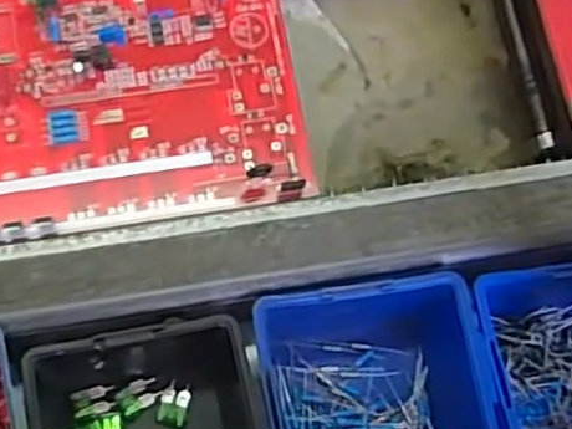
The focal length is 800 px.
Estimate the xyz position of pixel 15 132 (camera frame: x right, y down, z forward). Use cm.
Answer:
(-16.1, -4.9, 46.9)

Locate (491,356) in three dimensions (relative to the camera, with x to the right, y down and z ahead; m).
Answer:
(0.111, 0.078, 0.442)

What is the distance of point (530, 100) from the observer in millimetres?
618

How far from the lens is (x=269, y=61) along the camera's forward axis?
0.51m

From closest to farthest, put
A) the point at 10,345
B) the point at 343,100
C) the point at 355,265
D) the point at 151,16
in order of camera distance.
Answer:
the point at 10,345
the point at 355,265
the point at 151,16
the point at 343,100

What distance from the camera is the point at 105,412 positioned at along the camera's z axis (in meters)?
0.46

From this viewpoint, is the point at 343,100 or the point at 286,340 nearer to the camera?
the point at 286,340

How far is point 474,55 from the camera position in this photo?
645 millimetres

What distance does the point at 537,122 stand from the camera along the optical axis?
60.7 centimetres

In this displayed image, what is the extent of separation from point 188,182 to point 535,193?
200mm

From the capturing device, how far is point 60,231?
452 millimetres

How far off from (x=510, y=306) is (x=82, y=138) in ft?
0.92

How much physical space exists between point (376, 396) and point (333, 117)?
230 mm

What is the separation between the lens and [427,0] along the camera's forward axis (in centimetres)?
66.8

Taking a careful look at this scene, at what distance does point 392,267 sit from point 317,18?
0.26 m

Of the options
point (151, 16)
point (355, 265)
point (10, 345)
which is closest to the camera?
point (10, 345)

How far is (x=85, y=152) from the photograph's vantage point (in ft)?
1.54

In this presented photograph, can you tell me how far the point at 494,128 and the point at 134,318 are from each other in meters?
0.33

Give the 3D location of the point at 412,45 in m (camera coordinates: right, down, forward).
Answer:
(0.095, -0.127, 0.647)

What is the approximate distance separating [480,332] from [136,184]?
212 mm

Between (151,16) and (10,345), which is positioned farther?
(151,16)

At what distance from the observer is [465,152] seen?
632 mm

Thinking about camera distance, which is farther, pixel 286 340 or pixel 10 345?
pixel 286 340
